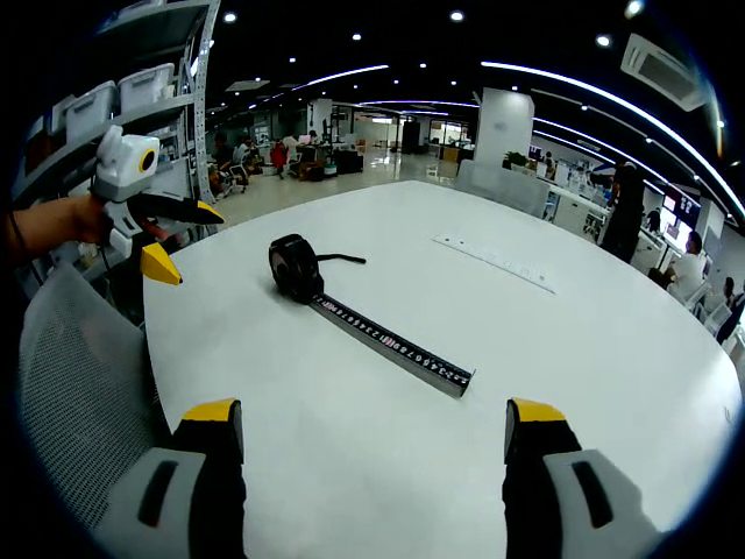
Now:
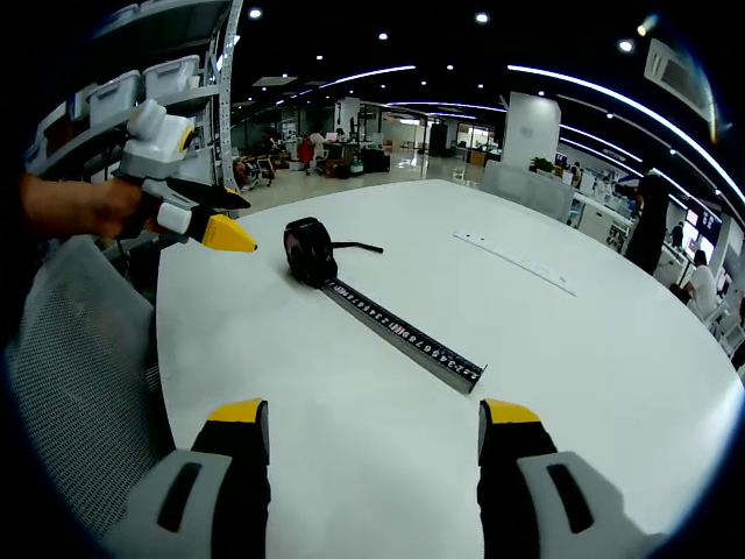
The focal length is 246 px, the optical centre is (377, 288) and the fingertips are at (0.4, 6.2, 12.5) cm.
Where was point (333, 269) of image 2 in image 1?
[320, 285]
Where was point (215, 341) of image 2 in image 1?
[206, 358]
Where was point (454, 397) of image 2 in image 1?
[446, 402]
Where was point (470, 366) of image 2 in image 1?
[460, 372]
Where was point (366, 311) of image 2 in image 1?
[356, 325]
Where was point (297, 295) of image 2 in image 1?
[285, 311]
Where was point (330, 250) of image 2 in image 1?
[315, 267]
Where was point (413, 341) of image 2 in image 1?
[404, 352]
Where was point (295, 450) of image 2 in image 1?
[286, 456]
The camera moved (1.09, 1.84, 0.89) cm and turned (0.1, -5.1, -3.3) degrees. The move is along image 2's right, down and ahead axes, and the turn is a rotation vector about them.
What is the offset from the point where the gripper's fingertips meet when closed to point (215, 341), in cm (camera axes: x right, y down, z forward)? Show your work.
Match in image 1: (206, 358)
Lens distortion: too large to triangulate
Depth ≈ 24.7 cm
Right of the camera ≈ -19.6 cm
Down from the camera ≈ 6.5 cm
Offset = (right, down, depth) - fingertips = (-19.6, 6.5, 24.7) - (0.4, 6.2, 12.5) = (-20.0, 0.3, 12.2) cm
Between the fingers? no
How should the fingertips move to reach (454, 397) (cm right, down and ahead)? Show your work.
Match in image 1: (446, 402)
Lens distortion: too large to triangulate
Depth ≈ 21.3 cm
Right of the camera ≈ 7.4 cm
Down from the camera ≈ 10.6 cm
Offset = (right, down, depth) - fingertips = (7.4, 10.6, 21.3) - (0.4, 6.2, 12.5) = (7.0, 4.4, 8.8) cm
Between the fingers? no
